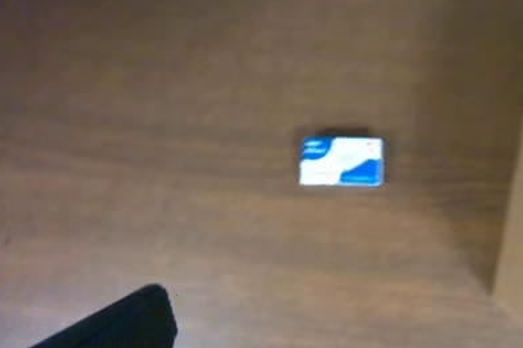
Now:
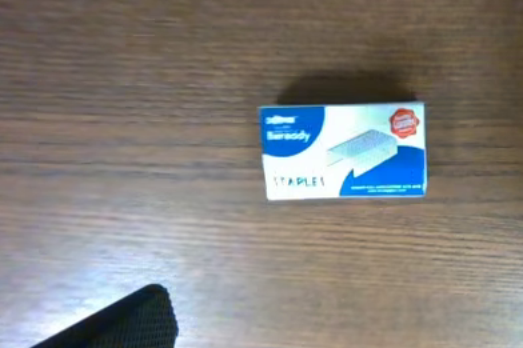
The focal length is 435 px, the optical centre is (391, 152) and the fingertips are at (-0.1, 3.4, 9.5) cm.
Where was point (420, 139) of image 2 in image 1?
[379, 155]
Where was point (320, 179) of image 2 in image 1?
[328, 173]
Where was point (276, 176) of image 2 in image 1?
[307, 171]
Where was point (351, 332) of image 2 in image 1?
[336, 271]
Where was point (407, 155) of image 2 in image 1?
[372, 163]
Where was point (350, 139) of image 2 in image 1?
[345, 153]
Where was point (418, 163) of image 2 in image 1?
[377, 167]
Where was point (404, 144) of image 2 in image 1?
[371, 158]
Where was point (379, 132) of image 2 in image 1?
[360, 151]
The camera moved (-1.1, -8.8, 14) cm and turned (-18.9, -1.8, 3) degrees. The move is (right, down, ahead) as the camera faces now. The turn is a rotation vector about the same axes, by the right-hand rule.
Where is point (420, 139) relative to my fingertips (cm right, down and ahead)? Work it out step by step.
In image 1: (379, 155)
Lens distortion: small
With the camera's turn undone = (379, 155) rotated by (18.9, 1.8, -3) degrees = (389, 7)
Disparity in y = 7 - 139 = -132 px
Pixels from centre = 7 - 152 = -145 px
Depth = (focal length * move down - pixels from centre * move ahead) / disparity = (435 * (-8.8) - (-145) * 14) / (-132) = (-3828 - (-2030)) / (-132) = -1798 / (-132) = 13.6 cm
Right of the camera = (x - centre x) * depth / focal length = (420 - 391) * 13.6 / 435 = 0.9 cm
Down from the camera = (y - centre y) * depth / focal length = (139 - 152) * 13.6 / 435 = -0.4 cm
From the fingertips = (right, down, depth) - fingertips = (0.9, -0.4, 13.6) - (-0.1, 3.4, 9.5) = (1.0, -3.8, 4.1) cm
Is that point where the fingertips would close? no
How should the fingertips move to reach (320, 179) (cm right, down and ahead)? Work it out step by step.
In image 1: (328, 173)
Lens distortion: small
With the camera's turn undone = (328, 173) rotated by (18.9, 1.8, -3) degrees = (337, 30)
Disparity in y = 30 - 179 = -149 px
Pixels from centre = 30 - 152 = -122 px
Depth = (focal length * move down - pixels from centre * move ahead) / disparity = (435 * (-8.8) - (-122) * 14) / (-149) = (-3828 - (-1708)) / (-149) = -2120 / (-149) = 14.2 cm
Right of the camera = (x - centre x) * depth / focal length = (320 - 391) * 14.2 / 435 = -2.3 cm
Down from the camera = (y - centre y) * depth / focal length = (179 - 152) * 14.2 / 435 = 0.9 cm
From the fingertips = (right, down, depth) - fingertips = (-2.3, 0.9, 14.2) - (-0.1, 3.4, 9.5) = (-2.2, -2.5, 4.7) cm
Is that point where the fingertips would close? no
